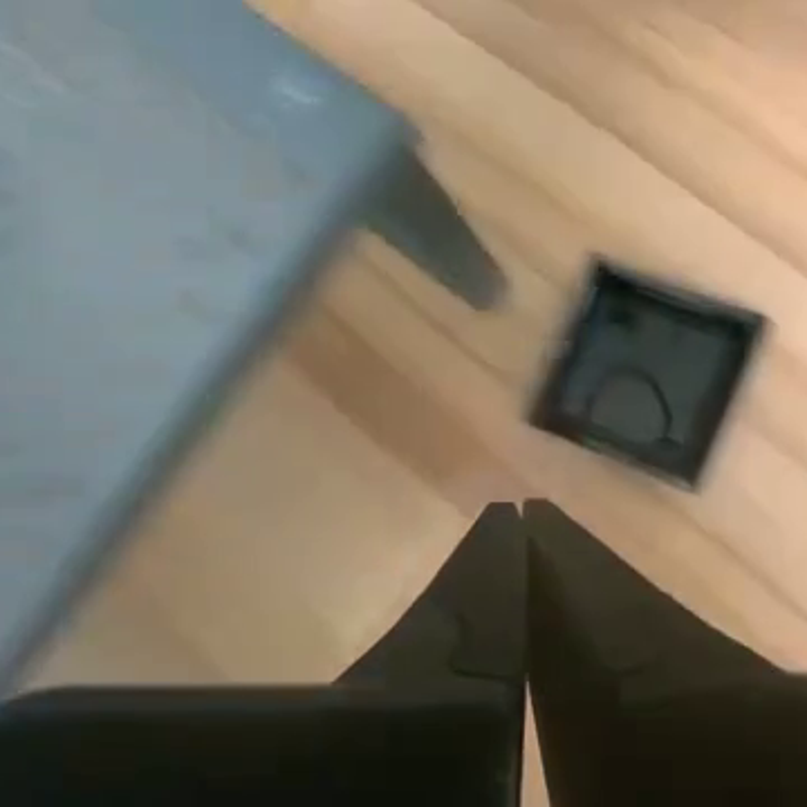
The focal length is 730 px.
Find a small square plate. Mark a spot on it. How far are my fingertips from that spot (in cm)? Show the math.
Where the fingertips would meet: pixel (523, 532), depth ≈ 10.9 cm
Small square plate: pixel (642, 370), depth ≈ 25.3 cm
Ahead = object depth - fingertip depth = 25.3 - 10.9 = 14.4 cm
Right of the fingertips ≈ 5.5 cm
Down from the fingertips ≈ -3.1 cm
Total distance = sqrt(ahead^2 + right^2 + down^2) = sqrt(14.4^2 + 5.5^2 + (-3.1)^2) = 15.7 cm
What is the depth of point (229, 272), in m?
0.142
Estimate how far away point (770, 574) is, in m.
0.238
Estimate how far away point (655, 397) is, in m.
0.251
